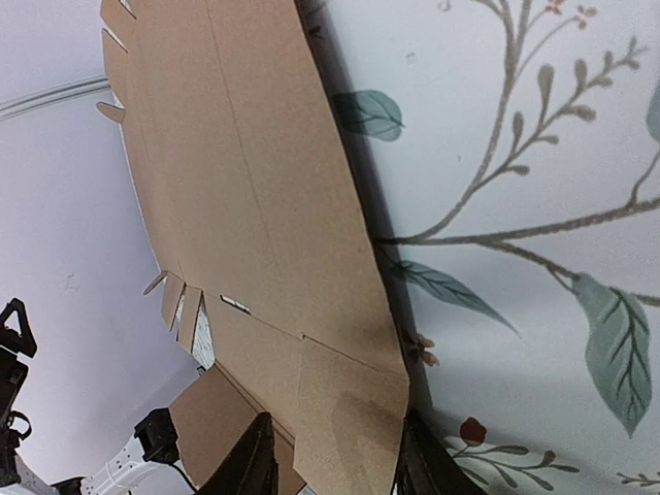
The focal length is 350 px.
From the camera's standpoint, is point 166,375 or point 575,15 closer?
point 575,15

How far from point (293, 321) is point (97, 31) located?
0.777 m

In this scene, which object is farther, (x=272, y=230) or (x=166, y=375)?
(x=166, y=375)

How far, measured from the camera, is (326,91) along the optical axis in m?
0.073

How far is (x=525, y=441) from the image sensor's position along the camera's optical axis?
0.058 m

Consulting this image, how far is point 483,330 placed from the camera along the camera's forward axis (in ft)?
0.202

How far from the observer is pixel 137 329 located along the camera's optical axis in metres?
0.672

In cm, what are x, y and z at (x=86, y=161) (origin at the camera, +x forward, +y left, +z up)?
(66.3, 56.9, 19.5)

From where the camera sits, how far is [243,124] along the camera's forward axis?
111 mm

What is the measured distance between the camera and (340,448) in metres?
0.100

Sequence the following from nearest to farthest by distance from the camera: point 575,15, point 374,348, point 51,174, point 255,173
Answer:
point 575,15 → point 374,348 → point 255,173 → point 51,174

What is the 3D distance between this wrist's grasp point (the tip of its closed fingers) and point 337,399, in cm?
1.2

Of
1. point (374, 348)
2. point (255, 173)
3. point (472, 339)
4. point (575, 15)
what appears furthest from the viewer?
point (255, 173)

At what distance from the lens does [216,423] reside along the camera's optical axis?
8.05 inches

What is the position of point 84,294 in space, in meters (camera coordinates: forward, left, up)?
(0.625, 0.534, -0.105)

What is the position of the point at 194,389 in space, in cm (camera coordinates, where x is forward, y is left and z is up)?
(25.1, 11.0, -11.5)

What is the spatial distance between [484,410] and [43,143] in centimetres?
93.6

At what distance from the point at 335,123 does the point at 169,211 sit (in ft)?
0.874

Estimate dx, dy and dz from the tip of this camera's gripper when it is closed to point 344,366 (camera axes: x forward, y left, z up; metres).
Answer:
(0.011, -0.003, 0.016)

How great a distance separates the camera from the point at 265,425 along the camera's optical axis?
8.4 cm

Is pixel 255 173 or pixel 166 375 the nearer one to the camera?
pixel 255 173

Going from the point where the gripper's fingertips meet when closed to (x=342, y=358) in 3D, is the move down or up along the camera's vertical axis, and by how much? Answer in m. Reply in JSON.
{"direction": "up", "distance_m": 0.018}

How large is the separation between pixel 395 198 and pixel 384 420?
6.0 centimetres

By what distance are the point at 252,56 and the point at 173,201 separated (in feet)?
0.659

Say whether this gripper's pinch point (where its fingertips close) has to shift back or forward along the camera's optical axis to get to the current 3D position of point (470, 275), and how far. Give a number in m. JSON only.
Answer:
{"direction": "back", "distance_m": 0.032}

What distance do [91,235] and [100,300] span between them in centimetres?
14.4

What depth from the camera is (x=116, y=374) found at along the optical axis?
0.629m
